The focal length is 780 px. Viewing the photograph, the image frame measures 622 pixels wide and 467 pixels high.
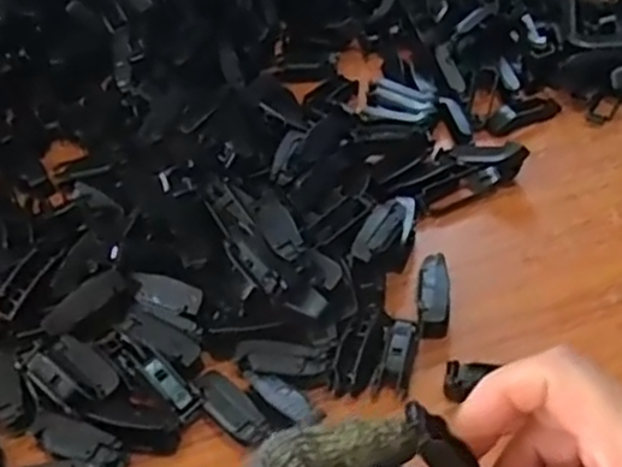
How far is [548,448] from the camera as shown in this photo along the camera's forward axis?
29.6 centimetres

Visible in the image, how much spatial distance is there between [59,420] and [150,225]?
124 millimetres

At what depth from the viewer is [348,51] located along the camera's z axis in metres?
0.633

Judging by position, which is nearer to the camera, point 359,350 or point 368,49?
point 359,350

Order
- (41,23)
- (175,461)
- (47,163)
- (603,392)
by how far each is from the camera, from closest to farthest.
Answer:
(603,392), (175,461), (47,163), (41,23)

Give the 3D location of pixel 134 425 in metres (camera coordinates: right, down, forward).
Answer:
(-0.085, 0.093, 0.381)

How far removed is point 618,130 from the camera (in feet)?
1.733

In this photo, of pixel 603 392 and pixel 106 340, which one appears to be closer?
pixel 603 392

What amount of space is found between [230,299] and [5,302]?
12.1 cm

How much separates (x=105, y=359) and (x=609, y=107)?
38.0cm

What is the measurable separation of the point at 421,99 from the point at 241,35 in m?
0.148

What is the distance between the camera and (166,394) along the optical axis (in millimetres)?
393

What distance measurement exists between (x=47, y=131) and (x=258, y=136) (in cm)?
16.0

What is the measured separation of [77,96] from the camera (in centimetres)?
58.5

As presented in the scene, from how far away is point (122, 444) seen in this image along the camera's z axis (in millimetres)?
380

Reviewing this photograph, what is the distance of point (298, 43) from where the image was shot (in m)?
0.614

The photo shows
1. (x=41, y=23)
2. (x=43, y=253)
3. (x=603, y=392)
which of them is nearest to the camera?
(x=603, y=392)

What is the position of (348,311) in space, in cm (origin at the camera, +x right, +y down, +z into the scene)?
(2.0, 4.2, 42.4)

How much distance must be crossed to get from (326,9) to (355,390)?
35.0 cm

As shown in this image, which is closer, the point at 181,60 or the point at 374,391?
the point at 374,391

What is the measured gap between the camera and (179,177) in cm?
48.7

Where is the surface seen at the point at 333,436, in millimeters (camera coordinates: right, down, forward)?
(8, 74, 285)

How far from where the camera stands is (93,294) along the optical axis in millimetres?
426
